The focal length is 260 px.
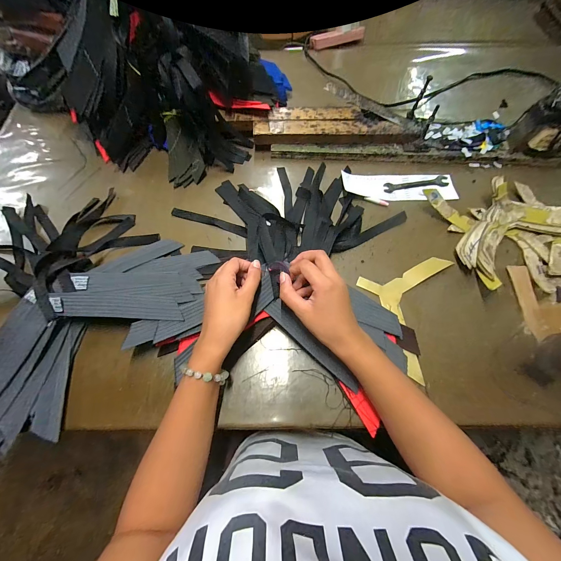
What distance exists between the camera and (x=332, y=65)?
746 millimetres

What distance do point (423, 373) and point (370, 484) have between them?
18.4 centimetres

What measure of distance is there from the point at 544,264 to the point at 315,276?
0.396 meters

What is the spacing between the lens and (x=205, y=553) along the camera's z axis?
169mm

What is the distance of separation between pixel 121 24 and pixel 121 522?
0.654m

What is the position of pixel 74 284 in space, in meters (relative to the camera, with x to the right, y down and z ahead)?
(-0.295, 0.006, 0.370)

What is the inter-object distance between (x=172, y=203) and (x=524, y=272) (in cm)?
60.5

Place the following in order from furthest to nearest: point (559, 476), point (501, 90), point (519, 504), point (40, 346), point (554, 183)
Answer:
point (501, 90) > point (554, 183) > point (559, 476) > point (40, 346) > point (519, 504)

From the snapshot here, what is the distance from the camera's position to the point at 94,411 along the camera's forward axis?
340mm

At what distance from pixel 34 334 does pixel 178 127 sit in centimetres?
42.2

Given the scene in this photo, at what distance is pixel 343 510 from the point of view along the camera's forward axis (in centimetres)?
20.0

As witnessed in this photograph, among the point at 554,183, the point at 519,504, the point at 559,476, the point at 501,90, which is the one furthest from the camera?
the point at 501,90

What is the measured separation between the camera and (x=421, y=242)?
1.463 feet

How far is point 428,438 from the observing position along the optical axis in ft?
0.892

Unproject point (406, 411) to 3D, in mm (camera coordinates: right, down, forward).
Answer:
(138, 143, 282)

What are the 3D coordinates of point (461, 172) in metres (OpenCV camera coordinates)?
(0.359, -0.213, 0.512)

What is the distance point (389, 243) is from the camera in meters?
0.444

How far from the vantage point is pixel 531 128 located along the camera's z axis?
469mm

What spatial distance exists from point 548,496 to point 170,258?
79.8 centimetres

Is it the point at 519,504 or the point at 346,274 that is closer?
the point at 519,504

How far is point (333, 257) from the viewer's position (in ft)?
1.416

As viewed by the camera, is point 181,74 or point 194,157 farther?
point 194,157
